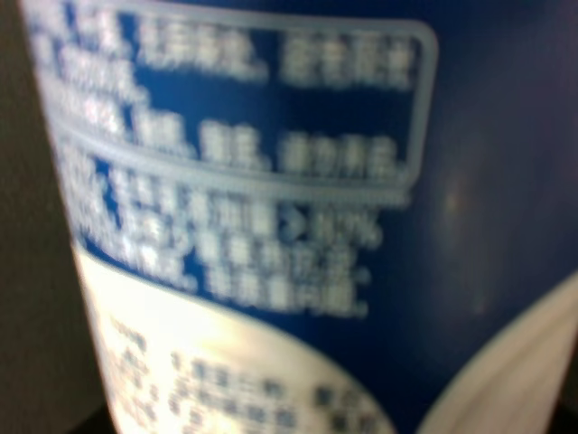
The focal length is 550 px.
Are the camera and the spot at pixel (72, 367) more than 8 centimetres apart? Answer: yes
How far does the spot at pixel (72, 367) sit from the spot at pixel (64, 294)? A rough figure will do. Write numbers in words. Answer: two centimetres
How far off is the spot at pixel (41, 212) from the spot at pixel (85, 337)? A rough figure will do. Write numbers in words. Answer: four centimetres
How far away does the spot at pixel (23, 88) sit from the point where this was shot? A rough figure will do. Write numbers in words. Answer: twelve centimetres
Estimate the distance from the camera to the spot at pixel (85, 337). A rough figure will do. Write numbers in words. Answer: fourteen centimetres
How far back from the lens is the spot at pixel (69, 282)? A rough figure will do. Write numbers in words. Answer: fourteen centimetres
